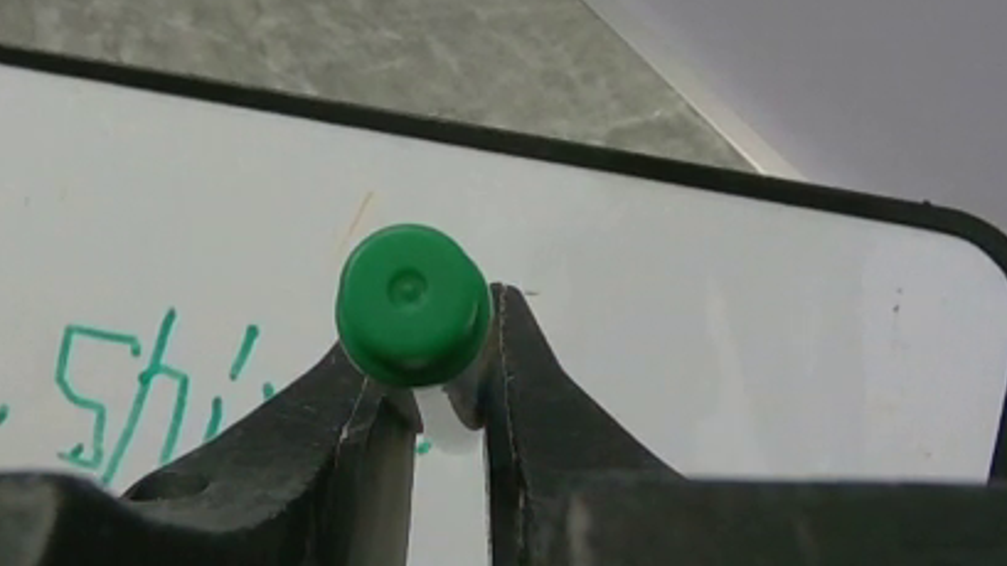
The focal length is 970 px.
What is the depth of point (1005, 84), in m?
0.402
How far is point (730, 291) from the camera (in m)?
0.239
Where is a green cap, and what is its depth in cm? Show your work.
Position in the image: (409, 294)
Endpoints: (413, 225), (413, 385)
Size in pixels = 385 - 225 = 160 px
Real size ~ 1.6 cm
Distance = focal length * real size / size in pixels = 970 * 1.6 / 160 = 9.7 cm
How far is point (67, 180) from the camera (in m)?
0.266
